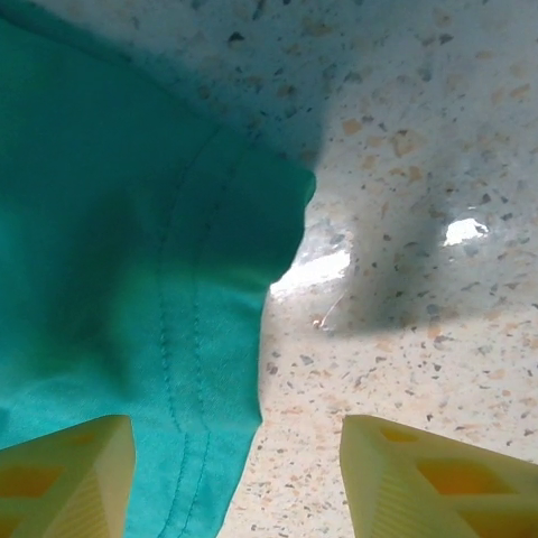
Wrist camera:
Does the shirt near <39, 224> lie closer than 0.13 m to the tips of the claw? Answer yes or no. yes
